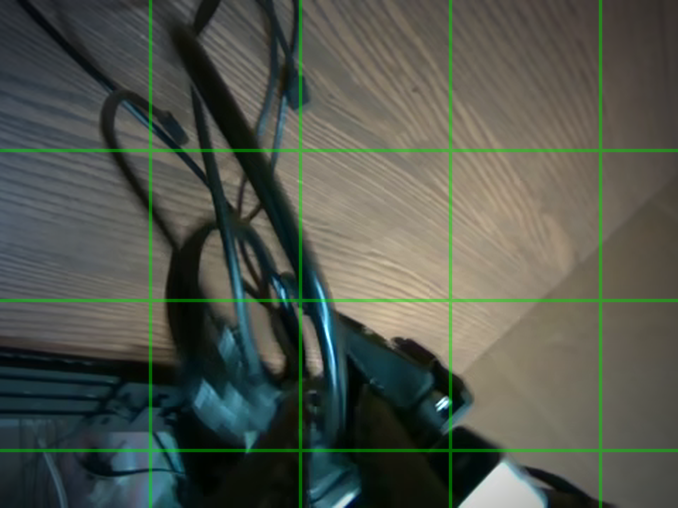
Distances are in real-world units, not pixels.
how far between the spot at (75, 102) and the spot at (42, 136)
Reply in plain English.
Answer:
Estimated: 2.8 cm.
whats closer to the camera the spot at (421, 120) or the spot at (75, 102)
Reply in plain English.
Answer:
The spot at (75, 102) is nearer the lens.
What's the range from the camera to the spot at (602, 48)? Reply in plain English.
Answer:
About 45.4 cm.
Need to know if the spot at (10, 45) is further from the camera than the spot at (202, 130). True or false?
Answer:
False
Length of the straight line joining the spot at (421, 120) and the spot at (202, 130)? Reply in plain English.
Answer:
~19.2 cm
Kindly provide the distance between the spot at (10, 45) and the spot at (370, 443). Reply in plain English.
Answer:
Roughly 26.7 cm in a straight line.
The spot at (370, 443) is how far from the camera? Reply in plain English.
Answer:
It's 7.1 cm away.
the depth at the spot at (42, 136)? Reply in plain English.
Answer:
26.2 cm or so.
